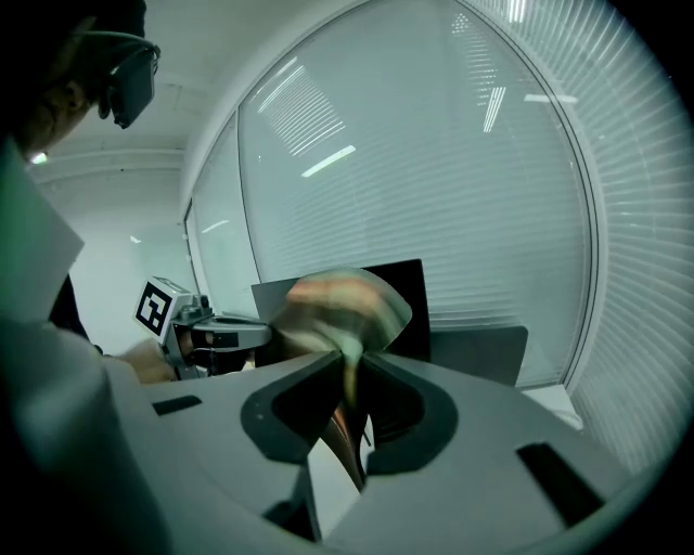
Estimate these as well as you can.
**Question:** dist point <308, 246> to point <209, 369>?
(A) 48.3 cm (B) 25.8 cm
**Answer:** (A)

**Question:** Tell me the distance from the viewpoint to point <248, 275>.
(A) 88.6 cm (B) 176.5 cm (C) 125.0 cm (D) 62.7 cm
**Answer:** (A)

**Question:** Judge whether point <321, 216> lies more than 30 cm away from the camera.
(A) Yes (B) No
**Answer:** (A)

